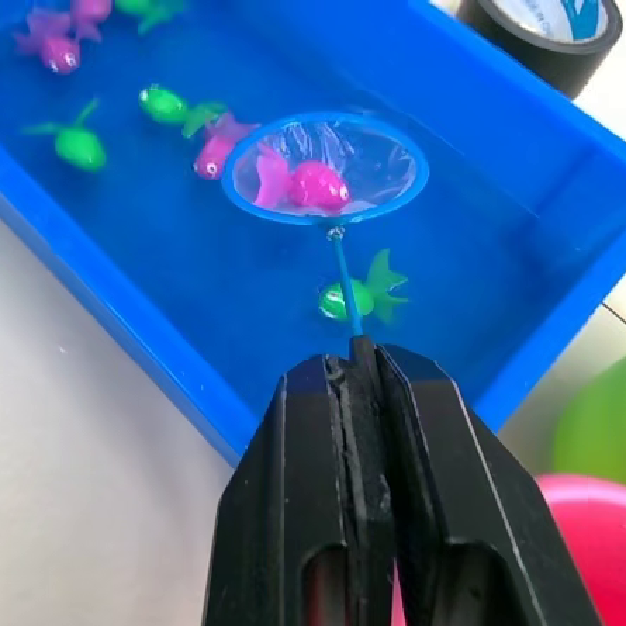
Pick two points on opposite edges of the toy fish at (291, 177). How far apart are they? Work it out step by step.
Real span ≈ 3.1 cm
Edge pixels: (259, 176), (345, 181)
Span in the image = √((345 - 259)² + (181 - 176)²) = 86 px
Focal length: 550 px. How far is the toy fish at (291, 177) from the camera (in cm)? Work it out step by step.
Depth = focal length × real span / span in the image = 550 × 3.1 / 86 = 19.8 cm
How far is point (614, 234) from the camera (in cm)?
21.9
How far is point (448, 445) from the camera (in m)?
0.064
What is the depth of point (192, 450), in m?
0.211
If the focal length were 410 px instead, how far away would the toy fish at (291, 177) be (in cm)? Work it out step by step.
Depth = focal length × real span / span in the image = 410 × 3.1 / 86 = 14.8 cm
